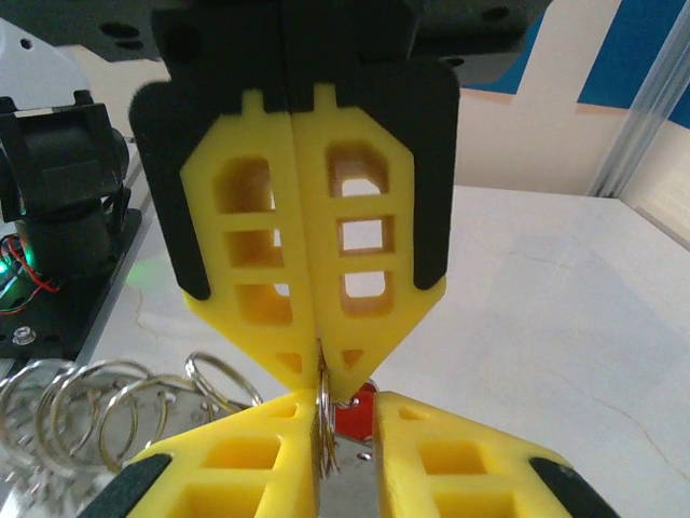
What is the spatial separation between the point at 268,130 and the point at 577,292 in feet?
1.570

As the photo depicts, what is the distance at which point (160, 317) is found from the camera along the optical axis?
344 mm

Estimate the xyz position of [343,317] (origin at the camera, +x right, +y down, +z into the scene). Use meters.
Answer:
(0.000, 0.011, 0.083)

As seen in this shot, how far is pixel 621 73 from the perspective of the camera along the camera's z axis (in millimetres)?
652

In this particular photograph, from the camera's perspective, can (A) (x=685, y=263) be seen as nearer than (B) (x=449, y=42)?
No

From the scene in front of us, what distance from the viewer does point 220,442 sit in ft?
0.228

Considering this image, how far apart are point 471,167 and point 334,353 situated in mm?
691

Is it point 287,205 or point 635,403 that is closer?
point 287,205

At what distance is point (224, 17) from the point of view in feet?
0.202

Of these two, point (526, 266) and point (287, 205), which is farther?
point (526, 266)

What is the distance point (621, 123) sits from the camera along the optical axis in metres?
0.701

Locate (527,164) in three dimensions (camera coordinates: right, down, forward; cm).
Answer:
(31.9, -16.3, 72.7)

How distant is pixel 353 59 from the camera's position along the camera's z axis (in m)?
0.062

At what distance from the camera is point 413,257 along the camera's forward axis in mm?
76

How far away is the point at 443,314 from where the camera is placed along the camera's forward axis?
0.399 m

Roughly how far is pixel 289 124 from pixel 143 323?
1.046 feet

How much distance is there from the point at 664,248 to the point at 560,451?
17.04 inches

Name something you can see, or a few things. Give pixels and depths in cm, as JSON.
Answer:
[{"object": "green light", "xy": [28, 257], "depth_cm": 33.5}, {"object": "small silver key", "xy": [326, 432], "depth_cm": 8.7}]
